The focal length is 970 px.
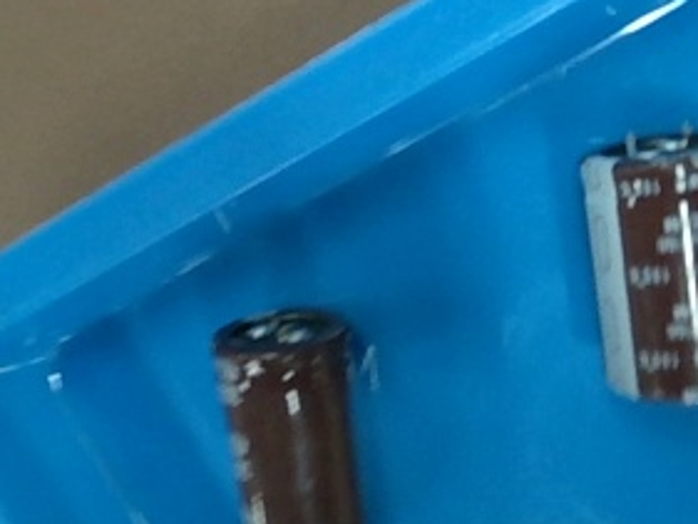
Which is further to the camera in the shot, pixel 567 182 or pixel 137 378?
pixel 137 378

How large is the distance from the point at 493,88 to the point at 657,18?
0.112 feet

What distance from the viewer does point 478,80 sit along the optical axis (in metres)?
0.182

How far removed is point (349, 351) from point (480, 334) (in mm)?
30

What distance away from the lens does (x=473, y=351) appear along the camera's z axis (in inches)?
8.45

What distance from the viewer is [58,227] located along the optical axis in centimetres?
18.9

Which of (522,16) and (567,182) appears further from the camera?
(567,182)

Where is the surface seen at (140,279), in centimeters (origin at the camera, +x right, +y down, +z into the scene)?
(-4.6, 0.4, 20.9)

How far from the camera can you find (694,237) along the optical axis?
0.174m

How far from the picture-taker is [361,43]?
0.566 feet

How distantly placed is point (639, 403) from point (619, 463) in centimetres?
1.5

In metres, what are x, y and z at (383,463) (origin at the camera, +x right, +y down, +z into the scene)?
(0.008, 0.047, 0.225)

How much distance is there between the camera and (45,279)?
0.192 meters

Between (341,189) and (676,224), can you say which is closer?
(676,224)

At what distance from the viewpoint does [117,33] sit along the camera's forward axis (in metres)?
0.211

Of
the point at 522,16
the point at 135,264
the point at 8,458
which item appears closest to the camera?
the point at 522,16

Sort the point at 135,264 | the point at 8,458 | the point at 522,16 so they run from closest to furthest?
the point at 522,16 → the point at 135,264 → the point at 8,458

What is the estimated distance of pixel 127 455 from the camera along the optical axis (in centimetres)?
23.2

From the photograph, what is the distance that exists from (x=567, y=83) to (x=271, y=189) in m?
0.064

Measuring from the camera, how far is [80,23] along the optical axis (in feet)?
0.694

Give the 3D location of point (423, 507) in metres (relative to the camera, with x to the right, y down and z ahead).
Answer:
(0.017, 0.057, 0.226)

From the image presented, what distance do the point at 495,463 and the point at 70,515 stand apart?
0.100 meters
